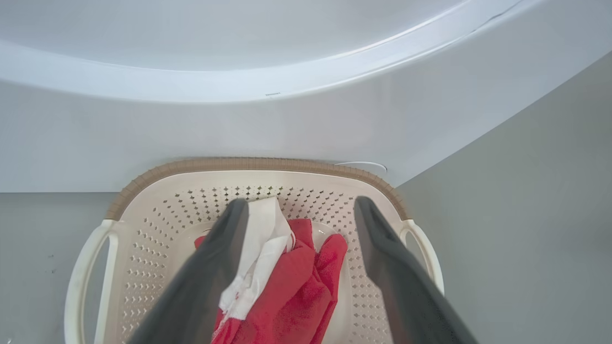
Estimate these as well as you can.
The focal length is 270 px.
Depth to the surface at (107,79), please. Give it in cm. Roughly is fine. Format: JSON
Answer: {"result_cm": 18}
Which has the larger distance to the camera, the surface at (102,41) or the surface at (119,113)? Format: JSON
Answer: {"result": "surface at (119,113)"}
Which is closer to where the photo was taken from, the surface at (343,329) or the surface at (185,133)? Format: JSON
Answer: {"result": "surface at (185,133)"}
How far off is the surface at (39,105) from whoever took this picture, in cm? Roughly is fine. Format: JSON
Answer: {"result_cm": 18}
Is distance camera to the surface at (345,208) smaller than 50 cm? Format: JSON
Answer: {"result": true}
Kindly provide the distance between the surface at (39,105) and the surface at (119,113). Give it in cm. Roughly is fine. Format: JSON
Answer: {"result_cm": 5}
